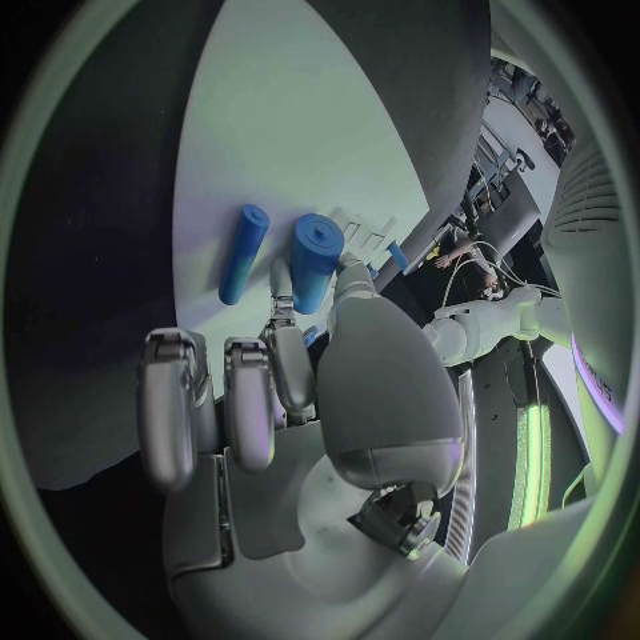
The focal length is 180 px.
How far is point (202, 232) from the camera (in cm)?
7.0
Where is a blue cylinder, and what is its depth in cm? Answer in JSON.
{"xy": [252, 227], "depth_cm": 7.2}
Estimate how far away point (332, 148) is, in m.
0.08
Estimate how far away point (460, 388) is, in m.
2.46
